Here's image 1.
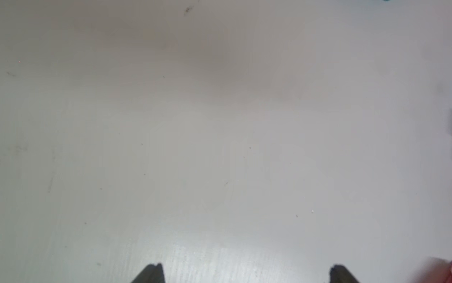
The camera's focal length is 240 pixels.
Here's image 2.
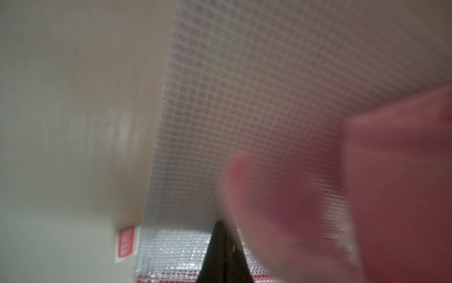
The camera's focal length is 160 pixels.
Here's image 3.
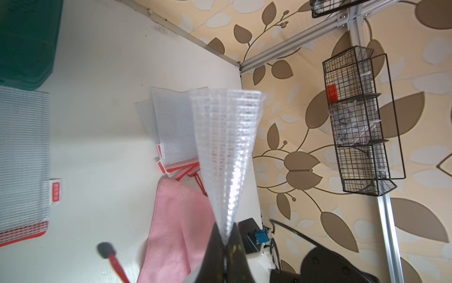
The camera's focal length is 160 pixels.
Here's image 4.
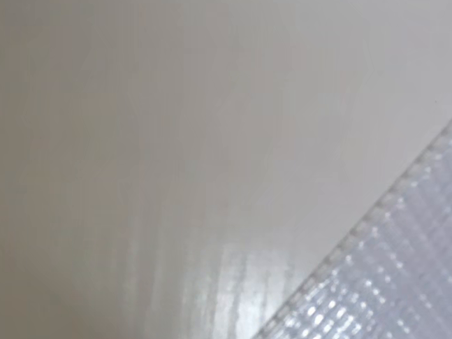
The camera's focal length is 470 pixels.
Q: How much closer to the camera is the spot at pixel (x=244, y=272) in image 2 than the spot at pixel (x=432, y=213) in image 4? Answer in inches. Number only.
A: 1.0
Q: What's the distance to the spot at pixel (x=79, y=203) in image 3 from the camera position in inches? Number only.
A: 9.1
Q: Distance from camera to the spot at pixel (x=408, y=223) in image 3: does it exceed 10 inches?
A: Yes.
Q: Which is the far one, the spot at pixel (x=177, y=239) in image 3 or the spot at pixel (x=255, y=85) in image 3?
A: spot at pixel (x=255, y=85) in image 3
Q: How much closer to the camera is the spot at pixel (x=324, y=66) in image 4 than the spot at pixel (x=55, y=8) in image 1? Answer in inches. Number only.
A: 4.7
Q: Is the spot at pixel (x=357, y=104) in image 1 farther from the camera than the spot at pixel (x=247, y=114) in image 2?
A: Yes.
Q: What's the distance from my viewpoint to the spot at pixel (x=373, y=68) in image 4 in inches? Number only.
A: 2.9
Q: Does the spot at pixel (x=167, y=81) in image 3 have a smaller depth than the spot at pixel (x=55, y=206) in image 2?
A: No.
